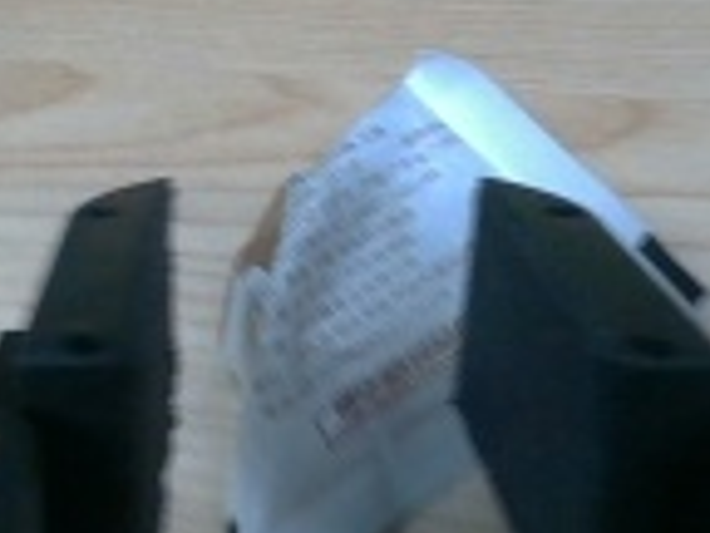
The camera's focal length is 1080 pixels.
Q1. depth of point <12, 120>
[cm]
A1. 16.0cm

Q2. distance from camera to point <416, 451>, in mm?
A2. 125mm

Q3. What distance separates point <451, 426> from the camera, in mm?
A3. 127mm

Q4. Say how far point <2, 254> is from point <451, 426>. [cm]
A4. 6.7cm

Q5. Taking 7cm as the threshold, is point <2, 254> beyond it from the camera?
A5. yep

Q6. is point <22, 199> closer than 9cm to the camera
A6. nope

